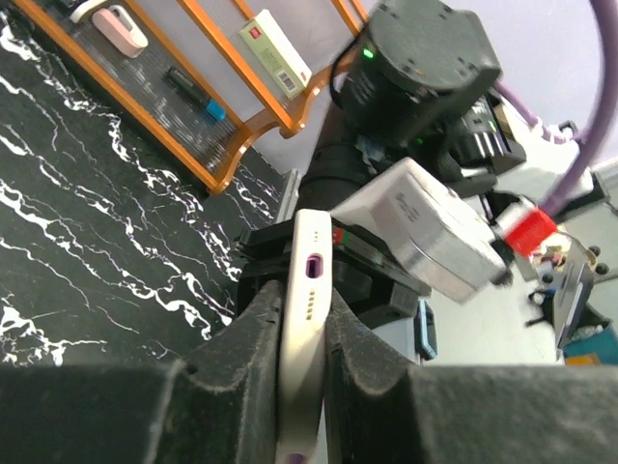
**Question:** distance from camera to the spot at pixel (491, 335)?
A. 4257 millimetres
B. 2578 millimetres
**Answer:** B

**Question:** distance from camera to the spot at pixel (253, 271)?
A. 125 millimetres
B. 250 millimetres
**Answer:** B

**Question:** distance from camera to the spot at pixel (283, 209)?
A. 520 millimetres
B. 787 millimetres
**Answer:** B

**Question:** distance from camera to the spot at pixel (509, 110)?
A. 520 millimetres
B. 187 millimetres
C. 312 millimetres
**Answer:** C

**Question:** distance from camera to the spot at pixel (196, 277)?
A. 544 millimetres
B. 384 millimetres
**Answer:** A

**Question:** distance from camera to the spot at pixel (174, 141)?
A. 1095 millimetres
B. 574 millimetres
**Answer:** B

